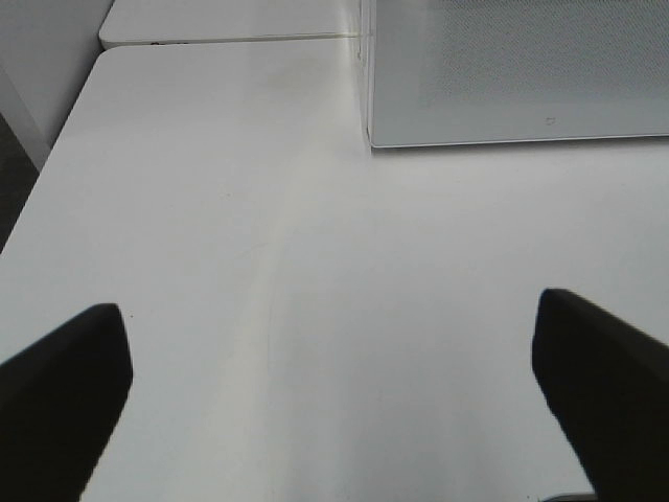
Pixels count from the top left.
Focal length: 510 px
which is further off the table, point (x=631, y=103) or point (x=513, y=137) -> point (x=631, y=103)
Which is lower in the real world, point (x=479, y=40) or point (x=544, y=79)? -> point (x=544, y=79)
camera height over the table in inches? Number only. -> 14.2
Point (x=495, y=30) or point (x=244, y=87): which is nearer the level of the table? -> point (x=244, y=87)
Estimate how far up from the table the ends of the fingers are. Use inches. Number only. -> 9.8
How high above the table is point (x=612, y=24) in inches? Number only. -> 5.2
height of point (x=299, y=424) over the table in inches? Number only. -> 0.0
